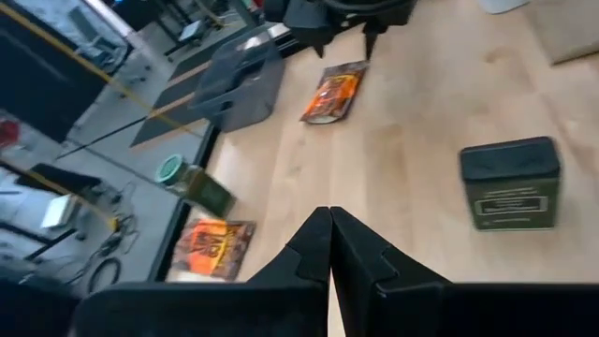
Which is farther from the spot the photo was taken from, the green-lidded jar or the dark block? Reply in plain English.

I think the green-lidded jar.

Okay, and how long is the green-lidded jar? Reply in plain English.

My estimate is 11.1 cm.

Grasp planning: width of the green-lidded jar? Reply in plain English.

4.8 cm

